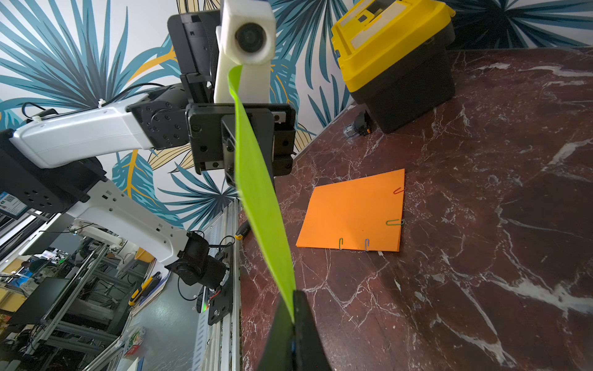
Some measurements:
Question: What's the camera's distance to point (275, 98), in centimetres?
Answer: The camera is 67.8 centimeters from point (275, 98).

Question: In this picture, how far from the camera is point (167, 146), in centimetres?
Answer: Maybe 27.0 centimeters.

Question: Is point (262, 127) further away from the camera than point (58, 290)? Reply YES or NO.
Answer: NO

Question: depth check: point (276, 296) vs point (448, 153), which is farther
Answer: It would be point (276, 296).

